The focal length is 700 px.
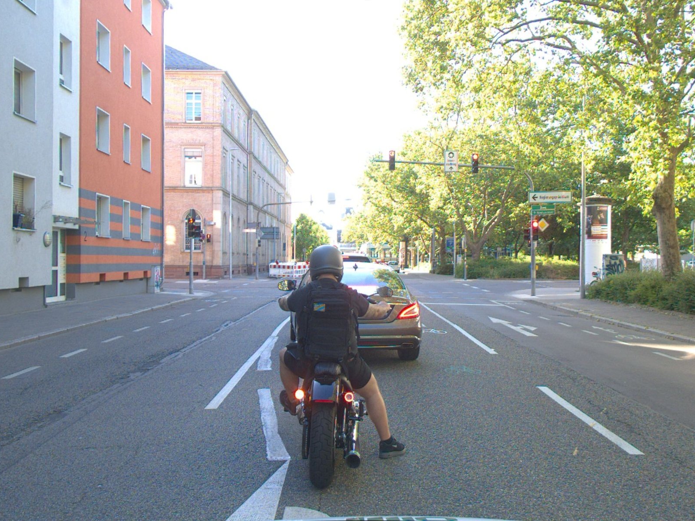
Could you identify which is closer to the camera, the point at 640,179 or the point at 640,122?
the point at 640,122

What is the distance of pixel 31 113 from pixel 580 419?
17.0 metres

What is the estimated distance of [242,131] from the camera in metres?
57.1

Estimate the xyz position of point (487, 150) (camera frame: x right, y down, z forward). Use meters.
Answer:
(9.82, -7.39, 49.00)

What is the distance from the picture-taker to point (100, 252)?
2370 cm

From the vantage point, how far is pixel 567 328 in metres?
16.1

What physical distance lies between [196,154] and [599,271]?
1191 inches

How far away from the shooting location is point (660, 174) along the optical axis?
1895 cm

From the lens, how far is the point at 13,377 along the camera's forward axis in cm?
944

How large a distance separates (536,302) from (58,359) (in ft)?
62.6

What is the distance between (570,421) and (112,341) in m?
9.36

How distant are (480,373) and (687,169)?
15829mm

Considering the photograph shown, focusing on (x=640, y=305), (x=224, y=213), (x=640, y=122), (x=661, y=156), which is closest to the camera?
(x=640, y=122)

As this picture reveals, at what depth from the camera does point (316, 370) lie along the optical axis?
16.5 ft

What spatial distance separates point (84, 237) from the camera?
22.3 metres

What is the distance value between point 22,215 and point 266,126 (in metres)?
50.3

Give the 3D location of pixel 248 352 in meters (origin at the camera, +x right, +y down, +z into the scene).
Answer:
(-1.63, 1.44, 11.62)

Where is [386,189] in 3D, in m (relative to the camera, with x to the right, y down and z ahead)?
(4.29, -7.47, 77.46)

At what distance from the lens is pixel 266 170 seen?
232 feet

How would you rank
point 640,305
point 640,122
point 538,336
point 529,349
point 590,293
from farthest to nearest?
point 590,293, point 640,305, point 640,122, point 538,336, point 529,349

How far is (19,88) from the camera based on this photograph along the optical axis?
1869cm

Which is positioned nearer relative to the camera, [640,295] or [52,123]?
[52,123]

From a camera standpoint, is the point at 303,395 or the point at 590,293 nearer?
the point at 303,395
